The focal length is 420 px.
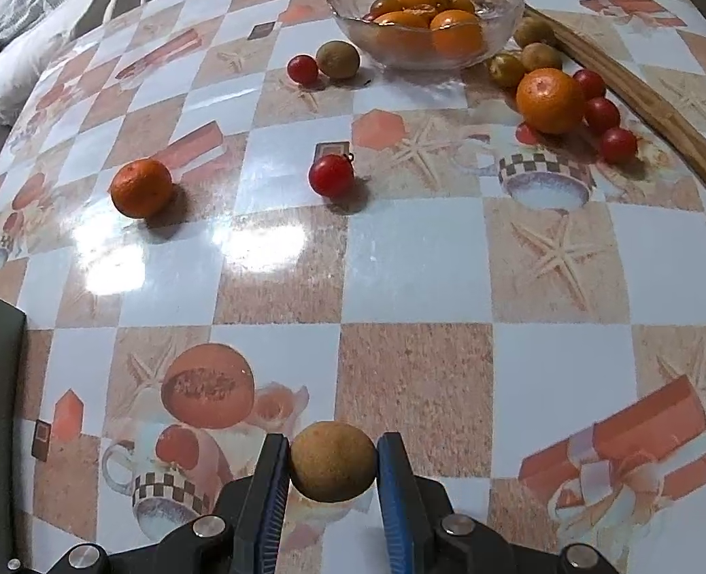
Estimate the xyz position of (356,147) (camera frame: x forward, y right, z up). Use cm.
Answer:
(22.1, 0.3, 7.7)

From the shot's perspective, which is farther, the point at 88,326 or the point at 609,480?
the point at 88,326

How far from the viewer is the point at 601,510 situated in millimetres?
129

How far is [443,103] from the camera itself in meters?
0.222

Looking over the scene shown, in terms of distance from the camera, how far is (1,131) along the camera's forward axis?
1041 millimetres

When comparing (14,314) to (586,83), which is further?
(14,314)

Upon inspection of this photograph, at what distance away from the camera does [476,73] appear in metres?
0.227

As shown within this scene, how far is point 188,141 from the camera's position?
257 millimetres

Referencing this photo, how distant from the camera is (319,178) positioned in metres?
0.199

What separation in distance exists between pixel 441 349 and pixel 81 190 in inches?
11.32

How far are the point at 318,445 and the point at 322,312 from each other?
8.8 cm

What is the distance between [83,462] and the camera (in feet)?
0.604

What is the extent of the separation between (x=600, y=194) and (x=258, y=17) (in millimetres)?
308

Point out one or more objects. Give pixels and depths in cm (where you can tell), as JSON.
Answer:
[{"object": "brown round fruit", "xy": [332, 461], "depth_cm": 10.2}, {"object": "glass bowl", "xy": [426, 11]}, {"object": "red tomato", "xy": [331, 175], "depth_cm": 19.8}, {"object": "dark-rimmed tray", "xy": [1, 368], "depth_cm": 20.8}]

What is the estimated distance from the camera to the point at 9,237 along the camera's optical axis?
0.284 meters

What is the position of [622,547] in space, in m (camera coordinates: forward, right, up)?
(0.120, 0.113, -0.100)

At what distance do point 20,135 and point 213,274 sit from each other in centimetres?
40.8

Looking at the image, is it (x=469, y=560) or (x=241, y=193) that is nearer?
(x=469, y=560)
